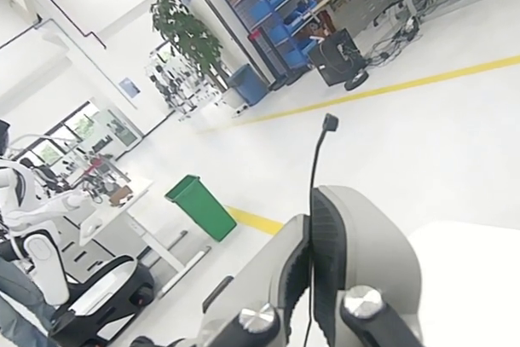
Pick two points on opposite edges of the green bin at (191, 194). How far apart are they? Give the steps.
Actual span ≈ 49.2 cm
Edges: (177, 183), (227, 233)
Span in pixels = √((227 - 177)² + (233 - 183)²) = 71 px
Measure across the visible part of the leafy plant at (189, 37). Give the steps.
Actual span ≈ 128.3 cm
Edges: (154, 2), (224, 72)
Span in pixels = √((224 - 154)² + (72 - 2)²) = 99 px
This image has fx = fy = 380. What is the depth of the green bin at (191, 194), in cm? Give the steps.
Distance from the camera = focal length × actual span / span in pixels = 380 × 49.2 / 71 = 263.3 cm
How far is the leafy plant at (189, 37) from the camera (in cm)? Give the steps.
Distance from the camera = focal length × actual span / span in pixels = 380 × 128.3 / 99 = 492.5 cm
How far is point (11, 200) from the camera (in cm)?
223.4
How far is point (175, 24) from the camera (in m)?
5.097
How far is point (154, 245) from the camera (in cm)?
266.0
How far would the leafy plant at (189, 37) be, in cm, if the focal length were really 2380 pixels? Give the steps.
Distance from the camera = focal length × actual span / span in pixels = 2380 × 128.3 / 99 = 3084.4 cm
